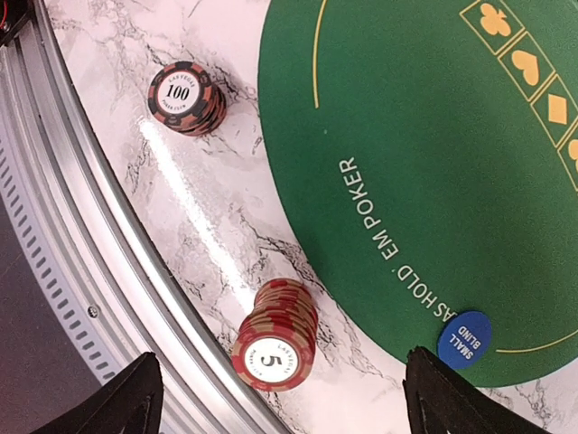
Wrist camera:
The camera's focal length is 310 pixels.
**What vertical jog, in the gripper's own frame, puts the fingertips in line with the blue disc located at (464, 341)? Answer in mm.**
Down by 82 mm

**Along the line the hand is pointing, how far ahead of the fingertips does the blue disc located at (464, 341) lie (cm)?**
7.0 cm

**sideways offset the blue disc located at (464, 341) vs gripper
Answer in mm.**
Right by 137 mm

